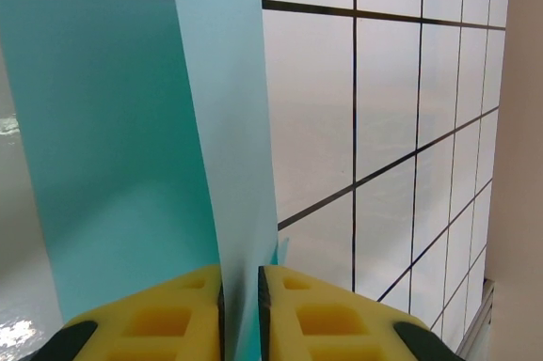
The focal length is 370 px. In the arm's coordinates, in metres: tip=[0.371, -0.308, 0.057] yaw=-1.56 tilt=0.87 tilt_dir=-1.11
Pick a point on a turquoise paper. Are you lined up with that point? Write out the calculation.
Turquoise paper: pixel (96, 64)
Going straight down, the gripper lands at: (145, 236)
Gap right in the image ≈ -0.015 m
Gap up in the image ≈ 0.056 m
Image right, in the arm's axes = (cos(yaw), sin(yaw)) = (cos(-1.56), sin(-1.56)) = (0.011, -1.000)
Image up, in the arm's axes = (-sin(yaw), cos(yaw)) = (1.000, 0.011)
Move = gap right × image right + gap up × image up = -0.015 × (0.011, -1.000) + 0.056 × (1.000, 0.011) = (0.056, 0.016) m
New position = tip + move = (0.371, -0.308) + (0.056, 0.016) = (0.427, -0.292) m
Distance to move = √(0.056² + 0.016²) = 0.058 m
Lined up (within 0.02 m)? 0.058 ≥ 0.02, so no
